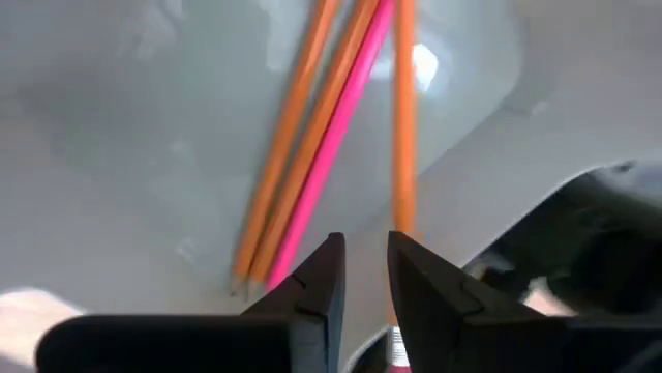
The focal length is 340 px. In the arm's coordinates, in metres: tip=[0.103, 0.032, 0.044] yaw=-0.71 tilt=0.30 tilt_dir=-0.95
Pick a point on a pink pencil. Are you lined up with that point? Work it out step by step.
Pink pencil: pixel (378, 30)
Spot straight below the gripper: (323, 183)
Gap right in the image ≈ 0.025 m
Gap up in the image ≈ 0.065 m
Image right, in the arm's axes = (cos(yaw), sin(yaw)) = (cos(-0.71), sin(-0.71)) = (0.758, -0.652)
Image up, in the arm's axes = (-sin(yaw), cos(yaw)) = (0.652, 0.758)
Move = gap right × image right + gap up × image up = 0.025 × (0.758, -0.652) + 0.065 × (0.652, 0.758) = (0.061, 0.033) m
Goal = tip + move = (0.103, 0.032) + (0.061, 0.033) = (0.164, 0.065) m
Length of the move = √(0.061² + 0.033²) = 0.069 m
Lined up (within 0.02 m)? 0.069 ≥ 0.02, so no
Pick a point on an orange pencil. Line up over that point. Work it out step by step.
Orange pencil: pixel (316, 47)
Spot straight below the gripper: (323, 183)
Gap right in the image ≈ -0.001 m
Gap up in the image ≈ 0.058 m
Image right, in the arm's axes = (cos(yaw), sin(yaw)) = (cos(-0.71), sin(-0.71)) = (0.758, -0.652)
Image up, in the arm's axes = (-sin(yaw), cos(yaw)) = (0.652, 0.758)
Move = gap right × image right + gap up × image up = -0.001 × (0.758, -0.652) + 0.058 × (0.652, 0.758) = (0.037, 0.045) m
Goal = tip + move = (0.103, 0.032) + (0.037, 0.045) = (0.140, 0.077) m
Length of the move = √(0.037² + 0.045²) = 0.058 m
Lined up already (within 0.02 m)? 0.058 ≥ 0.02, so no
